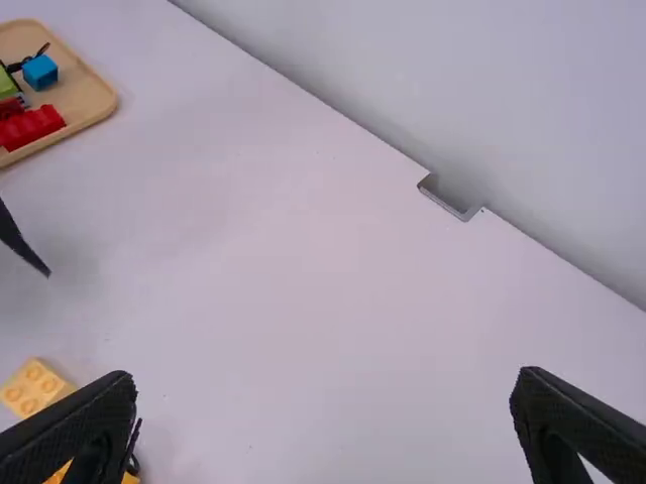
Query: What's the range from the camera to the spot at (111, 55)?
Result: 54 centimetres
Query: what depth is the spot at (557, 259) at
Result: 37 centimetres
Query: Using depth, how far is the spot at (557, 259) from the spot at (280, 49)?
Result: 43 centimetres
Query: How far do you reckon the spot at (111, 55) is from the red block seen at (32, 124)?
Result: 17 centimetres
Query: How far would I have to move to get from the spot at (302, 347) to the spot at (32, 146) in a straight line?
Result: 37 centimetres
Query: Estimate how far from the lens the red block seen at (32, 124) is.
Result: 42 centimetres
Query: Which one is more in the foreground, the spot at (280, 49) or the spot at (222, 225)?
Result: the spot at (222, 225)
